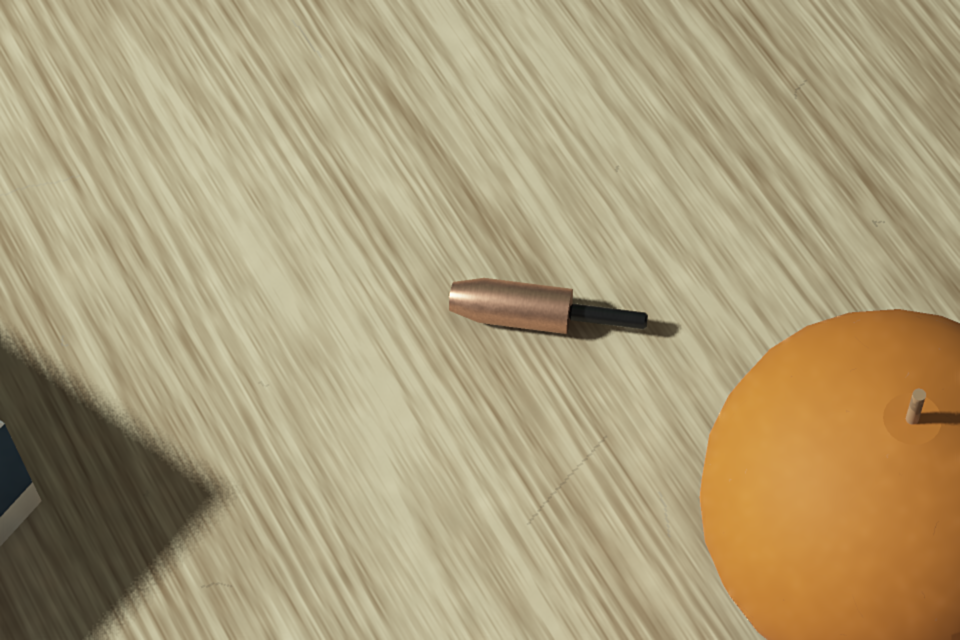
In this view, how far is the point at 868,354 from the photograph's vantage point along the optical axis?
1.484 feet

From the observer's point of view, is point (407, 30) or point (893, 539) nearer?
point (893, 539)

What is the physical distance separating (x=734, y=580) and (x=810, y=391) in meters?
0.042

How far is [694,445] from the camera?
0.520 meters

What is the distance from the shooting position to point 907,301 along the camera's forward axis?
0.536 meters

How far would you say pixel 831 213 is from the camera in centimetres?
54.8

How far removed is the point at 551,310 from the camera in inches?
20.74

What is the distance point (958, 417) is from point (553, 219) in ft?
0.450

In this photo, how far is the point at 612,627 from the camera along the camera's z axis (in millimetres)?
499

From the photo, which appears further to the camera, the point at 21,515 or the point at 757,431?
the point at 21,515

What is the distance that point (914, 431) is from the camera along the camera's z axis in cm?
44.1

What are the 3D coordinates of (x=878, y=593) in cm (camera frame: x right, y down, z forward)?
(7.6, 5.2, 43.9)

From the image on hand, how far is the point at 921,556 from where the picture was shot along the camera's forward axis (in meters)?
0.436

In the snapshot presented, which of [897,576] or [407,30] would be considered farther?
[407,30]

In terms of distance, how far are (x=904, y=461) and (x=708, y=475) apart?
1.77 inches

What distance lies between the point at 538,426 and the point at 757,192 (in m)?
0.081

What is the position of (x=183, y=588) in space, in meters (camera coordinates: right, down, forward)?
(-0.065, 0.059, 0.507)
